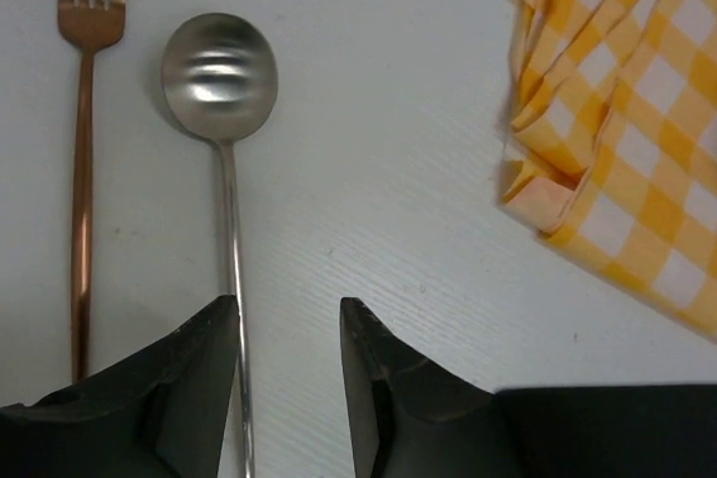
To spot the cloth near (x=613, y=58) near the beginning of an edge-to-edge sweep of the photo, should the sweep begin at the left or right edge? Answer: Right.
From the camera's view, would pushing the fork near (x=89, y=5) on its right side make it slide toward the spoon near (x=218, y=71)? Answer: No.
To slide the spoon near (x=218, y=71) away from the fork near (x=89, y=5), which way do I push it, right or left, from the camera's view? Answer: Right.
